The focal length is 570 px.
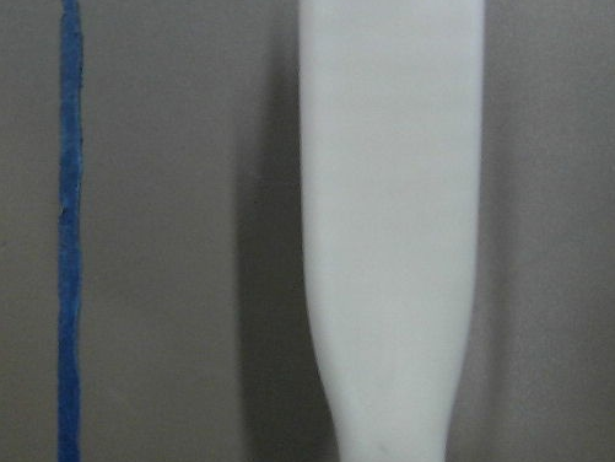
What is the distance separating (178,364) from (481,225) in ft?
0.455

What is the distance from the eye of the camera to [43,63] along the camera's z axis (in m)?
0.237

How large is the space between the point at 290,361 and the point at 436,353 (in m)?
0.120

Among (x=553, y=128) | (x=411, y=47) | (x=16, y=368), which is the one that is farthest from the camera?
(x=16, y=368)

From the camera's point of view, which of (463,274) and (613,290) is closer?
(463,274)

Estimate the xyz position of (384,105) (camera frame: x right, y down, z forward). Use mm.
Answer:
(17, -28, 124)

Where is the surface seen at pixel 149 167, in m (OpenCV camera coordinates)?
(-0.065, -0.026, 0.237)

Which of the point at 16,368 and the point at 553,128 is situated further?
the point at 16,368

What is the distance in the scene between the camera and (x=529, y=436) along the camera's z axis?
0.235 metres

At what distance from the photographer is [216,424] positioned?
0.801 feet

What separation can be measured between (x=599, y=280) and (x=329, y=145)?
0.158 meters

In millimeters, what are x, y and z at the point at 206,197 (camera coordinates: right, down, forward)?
(-41, -14, 236)

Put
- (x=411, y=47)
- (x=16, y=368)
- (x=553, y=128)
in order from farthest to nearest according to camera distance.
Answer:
(x=16, y=368) → (x=553, y=128) → (x=411, y=47)

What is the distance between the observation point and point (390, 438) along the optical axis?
5.07 inches

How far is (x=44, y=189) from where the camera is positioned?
0.793 ft

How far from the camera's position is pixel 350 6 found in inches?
4.82

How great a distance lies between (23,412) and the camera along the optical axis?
0.823ft

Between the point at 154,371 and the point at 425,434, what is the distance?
0.148m

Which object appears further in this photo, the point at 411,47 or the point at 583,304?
the point at 583,304

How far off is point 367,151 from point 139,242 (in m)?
0.144

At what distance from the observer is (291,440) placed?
24.2 centimetres

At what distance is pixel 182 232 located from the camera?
0.239m

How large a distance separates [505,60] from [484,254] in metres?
0.079
